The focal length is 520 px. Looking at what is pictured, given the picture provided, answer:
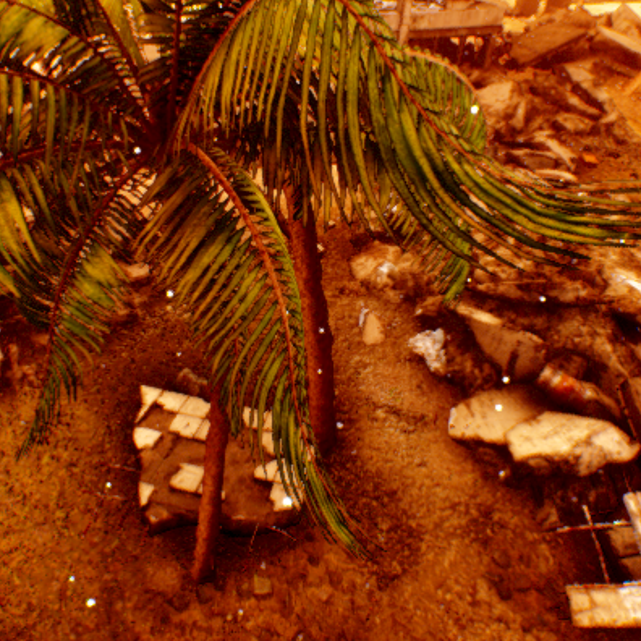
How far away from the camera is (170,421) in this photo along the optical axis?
33.0ft

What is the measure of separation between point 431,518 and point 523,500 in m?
1.68

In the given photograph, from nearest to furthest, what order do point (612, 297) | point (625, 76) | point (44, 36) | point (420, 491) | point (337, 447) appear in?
1. point (44, 36)
2. point (420, 491)
3. point (337, 447)
4. point (612, 297)
5. point (625, 76)

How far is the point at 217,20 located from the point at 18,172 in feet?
4.60

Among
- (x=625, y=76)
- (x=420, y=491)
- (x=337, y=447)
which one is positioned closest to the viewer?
(x=420, y=491)

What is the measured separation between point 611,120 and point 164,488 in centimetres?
1916

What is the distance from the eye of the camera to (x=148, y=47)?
2300 centimetres

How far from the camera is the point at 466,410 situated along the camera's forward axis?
10590mm

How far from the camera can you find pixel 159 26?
264cm

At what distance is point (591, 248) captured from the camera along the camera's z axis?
1327cm

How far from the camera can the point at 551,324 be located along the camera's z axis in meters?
11.4

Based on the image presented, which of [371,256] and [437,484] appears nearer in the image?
[437,484]

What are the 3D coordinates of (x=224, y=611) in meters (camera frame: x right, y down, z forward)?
(-1.41, 4.05, 7.98)

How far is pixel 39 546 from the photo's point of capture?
8.17 metres

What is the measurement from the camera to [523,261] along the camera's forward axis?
12.4 meters

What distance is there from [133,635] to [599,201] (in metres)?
8.67

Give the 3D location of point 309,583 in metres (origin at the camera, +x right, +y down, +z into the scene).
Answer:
(-0.19, 3.82, 8.35)

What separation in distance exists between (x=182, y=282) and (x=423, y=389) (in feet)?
30.1

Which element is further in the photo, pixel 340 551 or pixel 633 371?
pixel 633 371

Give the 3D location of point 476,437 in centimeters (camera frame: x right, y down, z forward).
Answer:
(283, 205, 1005)

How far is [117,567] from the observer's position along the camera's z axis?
8.37 m

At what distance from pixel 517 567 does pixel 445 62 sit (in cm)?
816

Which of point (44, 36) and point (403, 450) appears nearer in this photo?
point (44, 36)
